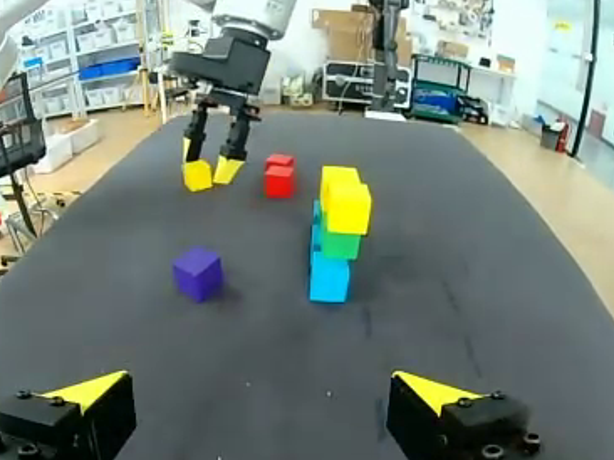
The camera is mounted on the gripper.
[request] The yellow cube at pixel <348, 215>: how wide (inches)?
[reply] 1.4 inches
